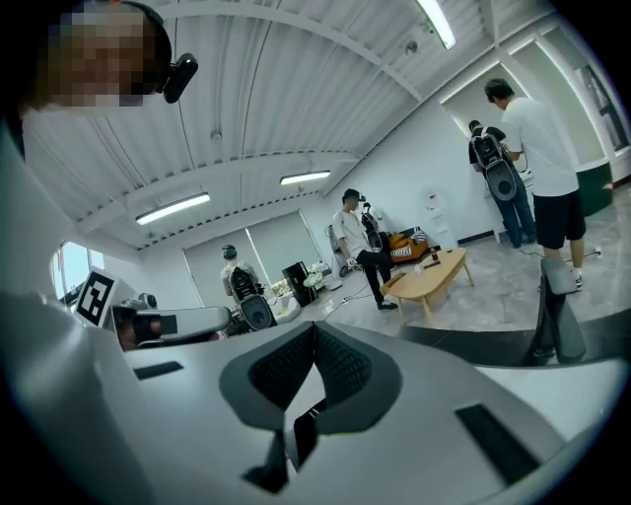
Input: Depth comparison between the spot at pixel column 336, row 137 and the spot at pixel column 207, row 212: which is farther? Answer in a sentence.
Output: I think the spot at pixel column 207, row 212.
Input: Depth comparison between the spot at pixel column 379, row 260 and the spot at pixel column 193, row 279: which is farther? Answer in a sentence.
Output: I think the spot at pixel column 193, row 279.
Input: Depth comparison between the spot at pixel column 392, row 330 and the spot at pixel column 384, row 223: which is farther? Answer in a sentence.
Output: I think the spot at pixel column 384, row 223.
